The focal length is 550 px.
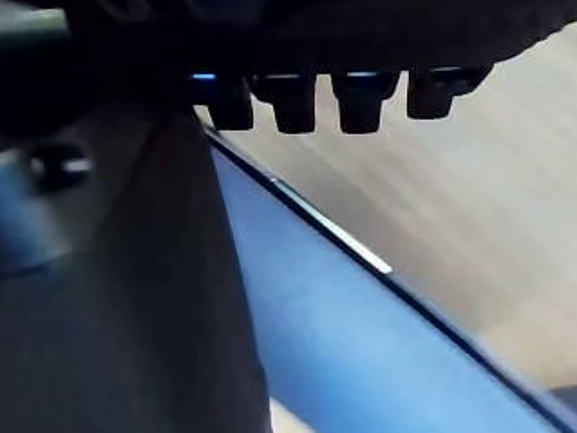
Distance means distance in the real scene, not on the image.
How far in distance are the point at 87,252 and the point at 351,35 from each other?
37 millimetres

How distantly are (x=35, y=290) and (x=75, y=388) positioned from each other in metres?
0.011

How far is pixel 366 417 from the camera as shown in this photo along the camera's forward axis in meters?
0.188

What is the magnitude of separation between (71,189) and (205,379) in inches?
1.11

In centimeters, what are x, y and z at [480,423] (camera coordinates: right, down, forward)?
(6.7, 7.2, 18.7)

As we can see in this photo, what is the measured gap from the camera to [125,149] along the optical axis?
5.4cm

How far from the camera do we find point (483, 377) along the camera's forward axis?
0.628ft

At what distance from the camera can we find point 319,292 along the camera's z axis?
189mm

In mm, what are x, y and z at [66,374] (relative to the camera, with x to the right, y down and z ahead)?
(-21, 15, 52)

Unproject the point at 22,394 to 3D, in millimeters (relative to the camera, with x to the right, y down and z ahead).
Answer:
(-24, 16, 51)

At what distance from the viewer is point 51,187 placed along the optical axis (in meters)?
0.048

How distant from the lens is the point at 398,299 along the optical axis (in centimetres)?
19.1

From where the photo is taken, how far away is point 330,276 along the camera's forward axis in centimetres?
18.9

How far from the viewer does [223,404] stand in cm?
6.8

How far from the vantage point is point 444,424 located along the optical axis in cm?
18.8

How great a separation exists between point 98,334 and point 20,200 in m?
0.014

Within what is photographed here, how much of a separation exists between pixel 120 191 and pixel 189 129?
0.050 feet
